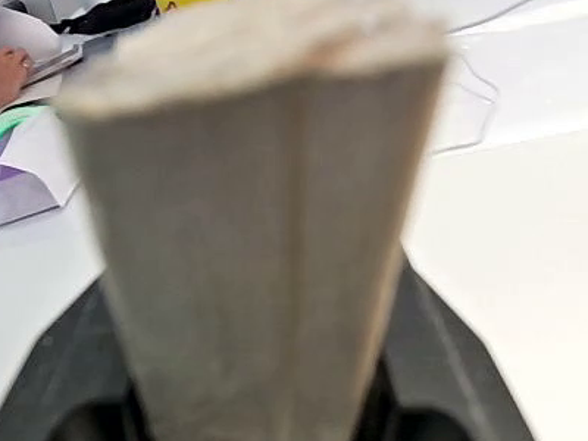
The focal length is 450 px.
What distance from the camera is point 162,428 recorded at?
0.201 ft

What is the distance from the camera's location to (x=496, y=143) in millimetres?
455

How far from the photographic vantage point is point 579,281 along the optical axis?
0.32 m

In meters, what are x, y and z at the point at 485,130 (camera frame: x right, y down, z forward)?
(0.193, -0.092, 0.474)

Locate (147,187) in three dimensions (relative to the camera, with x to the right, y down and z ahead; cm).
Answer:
(-1.6, -0.4, 4.8)

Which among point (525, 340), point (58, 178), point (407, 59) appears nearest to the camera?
point (407, 59)

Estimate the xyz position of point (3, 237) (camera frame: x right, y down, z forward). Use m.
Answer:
(-0.342, 0.020, 0.496)

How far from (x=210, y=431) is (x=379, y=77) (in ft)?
0.17

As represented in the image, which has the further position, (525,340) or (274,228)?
(525,340)

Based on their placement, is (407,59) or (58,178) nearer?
(407,59)

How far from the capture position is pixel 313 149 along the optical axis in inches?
1.94

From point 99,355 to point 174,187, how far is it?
0.091 feet

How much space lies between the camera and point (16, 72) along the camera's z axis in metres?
0.86

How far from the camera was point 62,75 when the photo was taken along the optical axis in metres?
0.94

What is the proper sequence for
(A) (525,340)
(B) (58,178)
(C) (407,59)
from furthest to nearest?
(B) (58,178) > (A) (525,340) > (C) (407,59)

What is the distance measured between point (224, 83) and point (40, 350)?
0.148 ft

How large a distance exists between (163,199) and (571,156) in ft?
1.49

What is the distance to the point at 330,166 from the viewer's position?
1.99 inches

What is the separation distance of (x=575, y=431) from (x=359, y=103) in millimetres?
273

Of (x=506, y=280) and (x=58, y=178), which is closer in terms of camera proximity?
(x=506, y=280)

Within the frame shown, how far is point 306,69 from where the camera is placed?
45 millimetres

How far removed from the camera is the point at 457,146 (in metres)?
0.46
